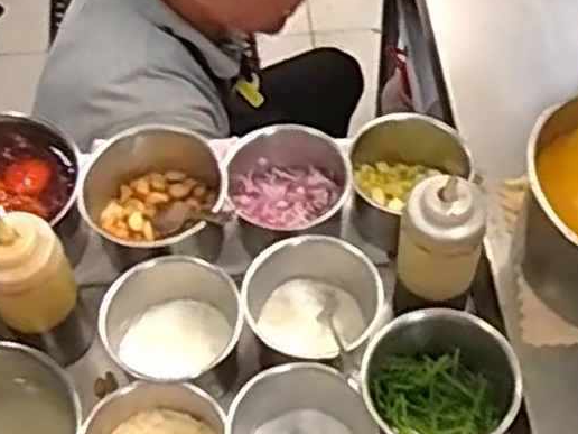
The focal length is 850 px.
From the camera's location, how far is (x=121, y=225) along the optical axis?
2.796 feet

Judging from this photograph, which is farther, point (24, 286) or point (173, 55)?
point (173, 55)

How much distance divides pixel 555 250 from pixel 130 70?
520mm

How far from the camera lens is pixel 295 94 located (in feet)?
4.635

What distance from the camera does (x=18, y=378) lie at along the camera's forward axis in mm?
705

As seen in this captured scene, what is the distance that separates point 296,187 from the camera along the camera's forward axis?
867 millimetres

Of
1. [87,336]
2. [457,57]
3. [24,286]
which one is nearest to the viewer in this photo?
[24,286]

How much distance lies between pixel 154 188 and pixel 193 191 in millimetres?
39

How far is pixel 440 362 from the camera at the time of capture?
0.727m

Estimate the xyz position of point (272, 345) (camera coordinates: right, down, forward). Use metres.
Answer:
(-0.015, 0.118, 0.782)

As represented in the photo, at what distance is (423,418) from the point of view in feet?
2.395

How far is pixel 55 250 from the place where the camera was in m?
0.688

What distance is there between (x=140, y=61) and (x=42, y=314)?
0.375m

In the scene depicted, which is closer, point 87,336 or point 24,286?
point 24,286

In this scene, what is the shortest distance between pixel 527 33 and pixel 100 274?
537mm

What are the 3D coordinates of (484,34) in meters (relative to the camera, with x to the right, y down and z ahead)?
(0.218, -0.203, 0.947)

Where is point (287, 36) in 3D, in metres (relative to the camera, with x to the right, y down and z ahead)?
(-0.004, -0.406, 1.920)

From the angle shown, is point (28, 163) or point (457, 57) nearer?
point (28, 163)

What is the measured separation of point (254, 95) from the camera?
1257mm

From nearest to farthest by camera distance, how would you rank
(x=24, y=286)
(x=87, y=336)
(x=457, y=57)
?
(x=24, y=286), (x=87, y=336), (x=457, y=57)

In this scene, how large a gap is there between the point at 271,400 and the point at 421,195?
208 mm

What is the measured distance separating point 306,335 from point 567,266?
0.242 m

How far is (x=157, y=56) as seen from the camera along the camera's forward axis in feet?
3.215
